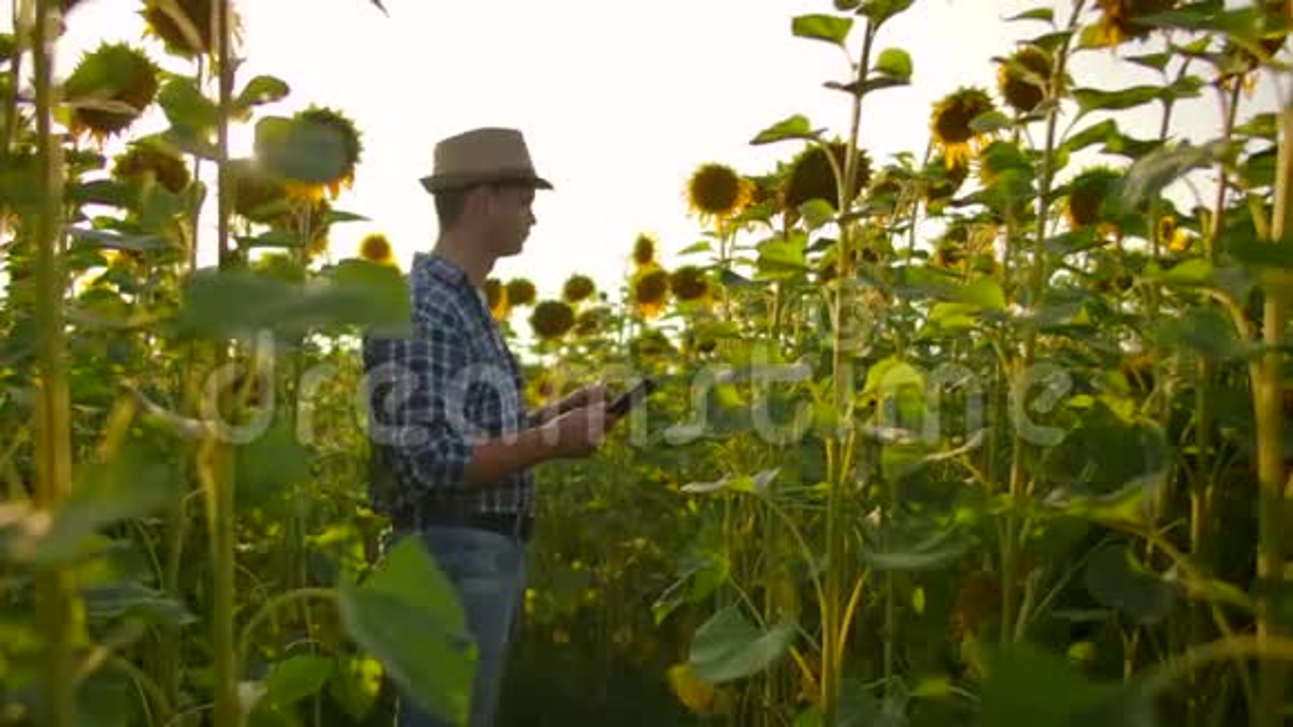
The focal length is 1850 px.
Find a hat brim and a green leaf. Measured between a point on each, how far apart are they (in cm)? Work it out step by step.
Hat brim: pixel (482, 179), depth ≈ 398.7 cm
Green leaf: pixel (293, 302), depth ≈ 201.2 cm
Gap across the image ≈ 33.2 cm
Depth gap = 398.7 − 201.2 = 197.5 cm
Straight-line distance = √(gap across the image² + depth gap²) = √(33.2² + 197.5²) = 200.3 cm
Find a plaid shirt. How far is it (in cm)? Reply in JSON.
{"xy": [442, 400], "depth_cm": 372.4}
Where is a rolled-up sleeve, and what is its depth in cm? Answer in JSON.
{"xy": [420, 406], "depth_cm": 372.0}
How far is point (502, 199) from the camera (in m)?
4.01
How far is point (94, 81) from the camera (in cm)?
243.1
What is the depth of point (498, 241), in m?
4.03
